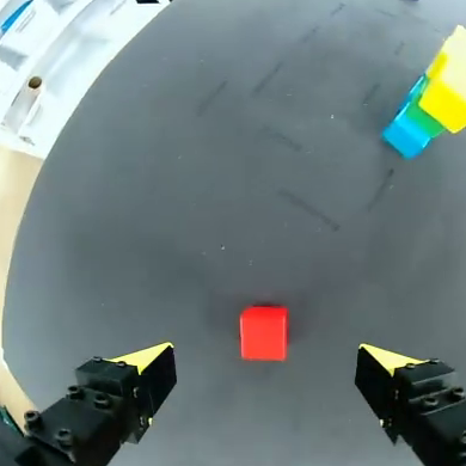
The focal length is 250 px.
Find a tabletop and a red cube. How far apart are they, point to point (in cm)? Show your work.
Tabletop: at (230, 178), depth ≈ 18.7 cm
Red cube: at (263, 331), depth ≈ 15.8 cm
Offset in the image plane ≈ 11.2 cm
Depth offset = 18.7 - 15.8 = 2.9 cm
Total distance = sqrt(offset in the image plane^2 + depth offset^2) = sqrt(11.2^2 + 2.9^2) = 11.6 cm
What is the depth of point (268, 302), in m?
0.187
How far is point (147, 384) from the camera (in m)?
0.077
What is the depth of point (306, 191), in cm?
18.1
